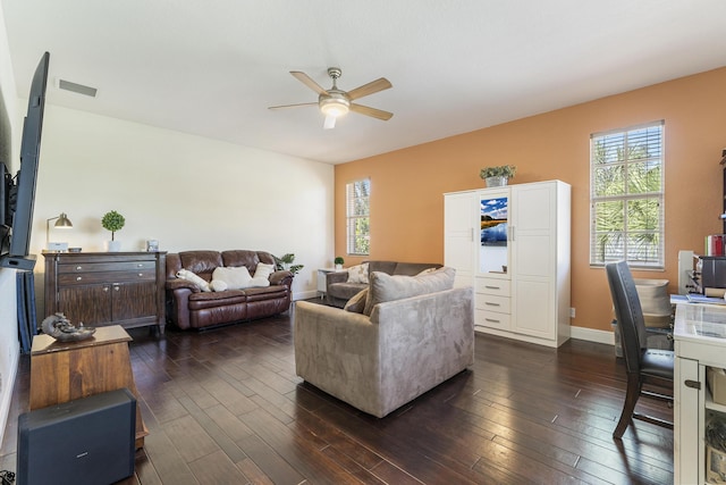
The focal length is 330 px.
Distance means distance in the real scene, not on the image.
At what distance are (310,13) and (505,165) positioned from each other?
3.31 m

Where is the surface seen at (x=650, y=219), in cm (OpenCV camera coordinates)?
(320, -25, 364)

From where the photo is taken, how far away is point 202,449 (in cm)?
193

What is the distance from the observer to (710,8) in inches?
92.7

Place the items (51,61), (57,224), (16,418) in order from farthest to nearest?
(57,224) > (51,61) > (16,418)

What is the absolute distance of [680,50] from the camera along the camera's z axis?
2.88m

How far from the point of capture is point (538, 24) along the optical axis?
2529 millimetres

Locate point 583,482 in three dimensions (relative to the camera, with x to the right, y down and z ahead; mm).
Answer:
(1117, 1212, 1658)

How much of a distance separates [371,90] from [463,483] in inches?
112

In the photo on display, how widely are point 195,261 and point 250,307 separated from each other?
3.70ft

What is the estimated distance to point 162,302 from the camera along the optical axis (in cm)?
436

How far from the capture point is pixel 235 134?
5.27 m

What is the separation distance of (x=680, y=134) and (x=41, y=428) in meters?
5.45

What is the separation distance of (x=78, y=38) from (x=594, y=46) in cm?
435

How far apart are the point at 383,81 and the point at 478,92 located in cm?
157

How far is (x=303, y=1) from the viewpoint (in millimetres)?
2303

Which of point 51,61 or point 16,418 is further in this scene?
point 51,61

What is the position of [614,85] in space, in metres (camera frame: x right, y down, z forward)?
(2.72, -1.70, 3.55)

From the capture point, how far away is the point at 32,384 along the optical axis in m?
1.61

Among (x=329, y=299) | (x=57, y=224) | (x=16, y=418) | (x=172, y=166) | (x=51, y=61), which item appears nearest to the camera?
(x=16, y=418)

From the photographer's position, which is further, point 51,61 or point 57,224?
point 57,224

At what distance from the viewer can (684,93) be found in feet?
11.1

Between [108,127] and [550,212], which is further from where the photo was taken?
[108,127]
